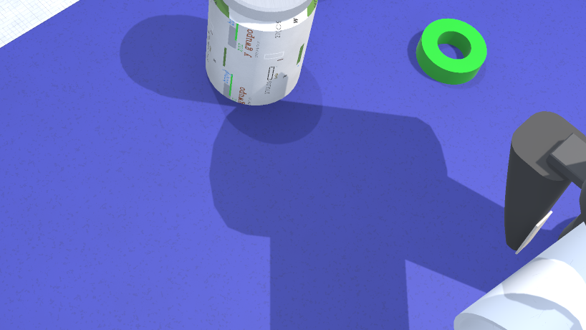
- the spot at pixel column 269, row 28 depth (mm): 560
- spatial distance the spot at pixel column 38, row 154 to the spot at pixel column 269, row 28 (mm): 214
- camera depth of the spot at pixel column 122, row 242 (mm): 581
- farther from camera (the spot at pixel column 191, row 31 vs the spot at pixel column 275, row 253): spot at pixel column 191, row 31
- estimated depth of the spot at pixel column 443, row 76 (mm): 687
